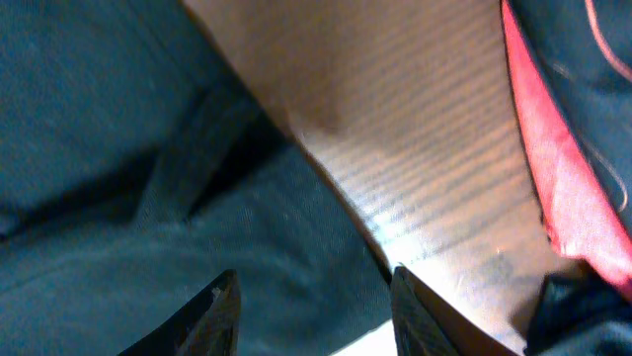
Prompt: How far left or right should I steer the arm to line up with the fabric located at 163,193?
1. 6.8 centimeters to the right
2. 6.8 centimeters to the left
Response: 2. 6.8 centimeters to the left

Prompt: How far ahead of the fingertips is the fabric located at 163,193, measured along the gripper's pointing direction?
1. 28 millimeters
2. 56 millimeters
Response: 2. 56 millimeters

